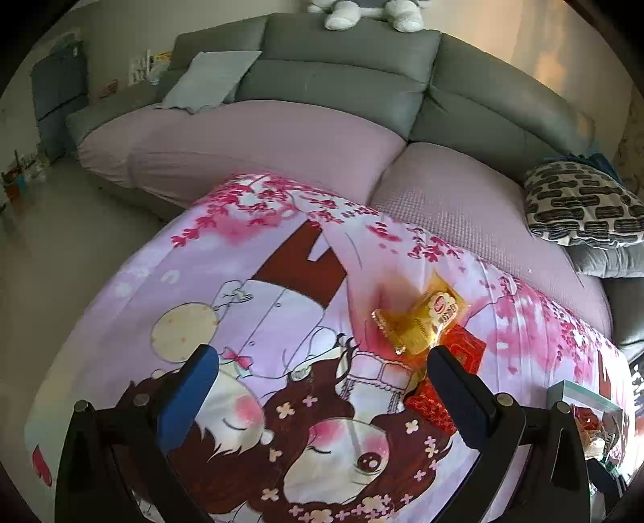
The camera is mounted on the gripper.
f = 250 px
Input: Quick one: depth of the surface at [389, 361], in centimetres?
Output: ~21.5 cm.
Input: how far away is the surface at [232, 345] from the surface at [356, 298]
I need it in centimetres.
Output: ~12.8 cm.
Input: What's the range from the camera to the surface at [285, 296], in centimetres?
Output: ~23.4 cm.
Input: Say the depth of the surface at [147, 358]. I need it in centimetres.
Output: ~17.4 cm.
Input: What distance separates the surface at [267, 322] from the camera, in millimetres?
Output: ~214 mm.
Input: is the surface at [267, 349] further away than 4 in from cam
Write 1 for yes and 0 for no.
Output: 1
